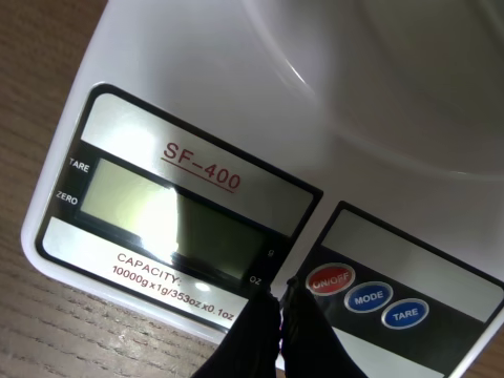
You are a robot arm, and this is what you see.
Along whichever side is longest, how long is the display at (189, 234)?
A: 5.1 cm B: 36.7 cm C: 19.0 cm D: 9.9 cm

A: 5.1 cm

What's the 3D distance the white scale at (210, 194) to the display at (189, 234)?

1.4 cm

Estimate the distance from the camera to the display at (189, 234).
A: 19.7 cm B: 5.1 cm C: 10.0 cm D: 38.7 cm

C: 10.0 cm

